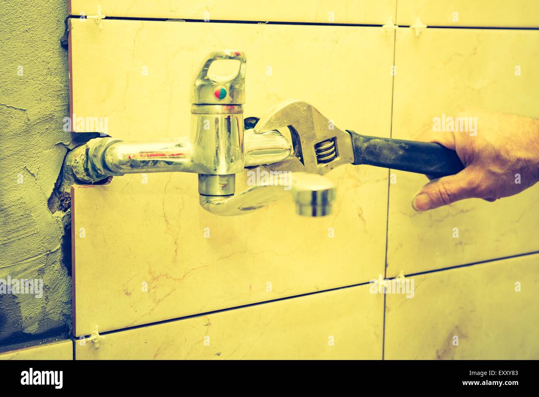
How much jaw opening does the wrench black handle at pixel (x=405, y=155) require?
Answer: about 0.032 m
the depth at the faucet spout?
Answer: about 0.720 m
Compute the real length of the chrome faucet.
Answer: about 0.246 m
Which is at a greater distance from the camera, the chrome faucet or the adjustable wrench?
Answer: the adjustable wrench
